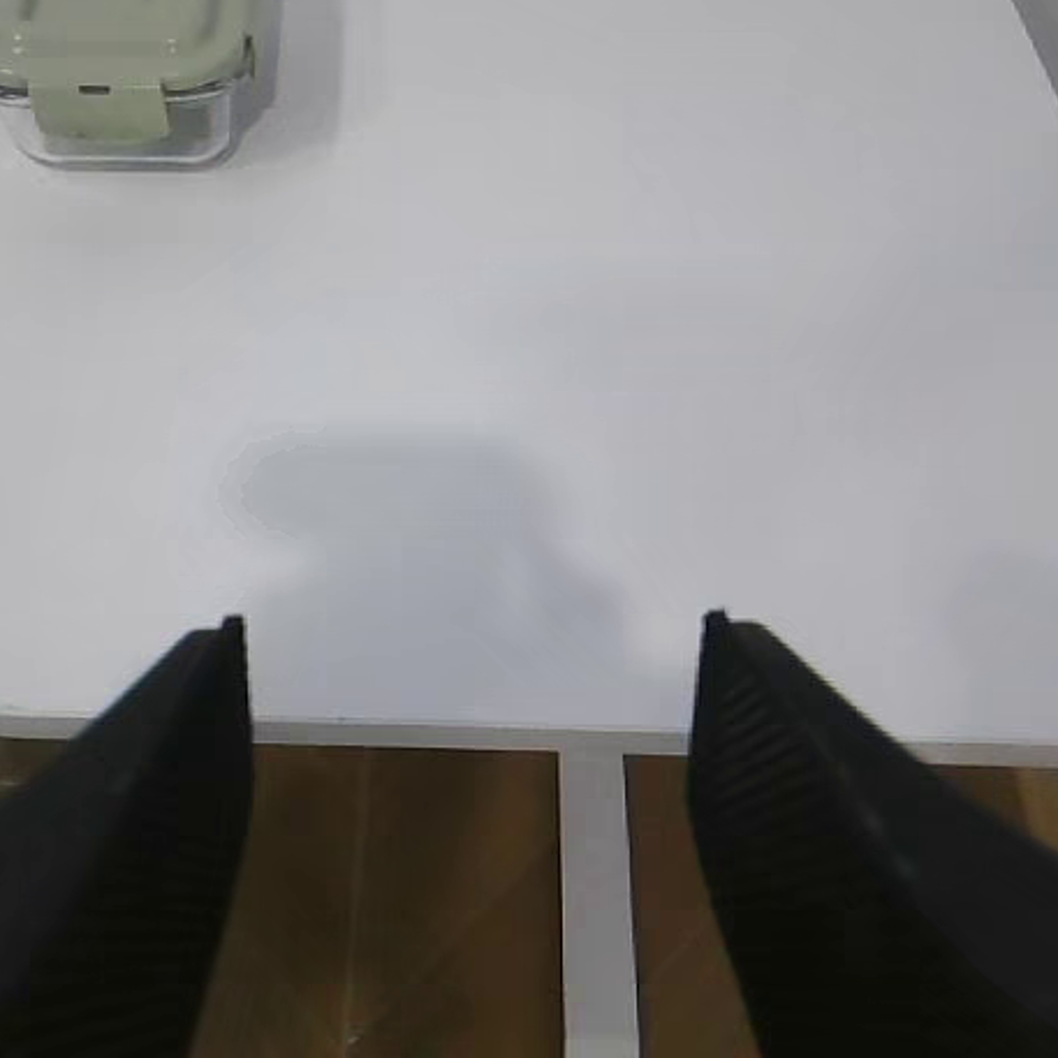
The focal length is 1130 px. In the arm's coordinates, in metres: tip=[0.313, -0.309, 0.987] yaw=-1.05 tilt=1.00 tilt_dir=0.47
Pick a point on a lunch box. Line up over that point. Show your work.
Lunch box: at (114, 45)
Where the gripper would land: (396, 979)
Gap right in the image ≈ -0.105 m
Gap up in the image ≈ 0.299 m
Image right, in the arm's axes = (cos(yaw), sin(yaw)) = (cos(-1.05), sin(-1.05)) = (0.498, -0.867)
Image up, in the arm's axes = (-sin(yaw), cos(yaw)) = (0.867, 0.498)
Move = gap right × image right + gap up × image up = -0.105 × (0.498, -0.867) + 0.299 × (0.867, 0.498) = (0.207, 0.240) m
New position = tip + move = (0.313, -0.309) + (0.207, 0.240) = (0.520, -0.069) m
Length of the move = √(0.207² + 0.240²) = 0.317 m
Lined up already (within 0.02 m)? 0.317 ≥ 0.02, so no
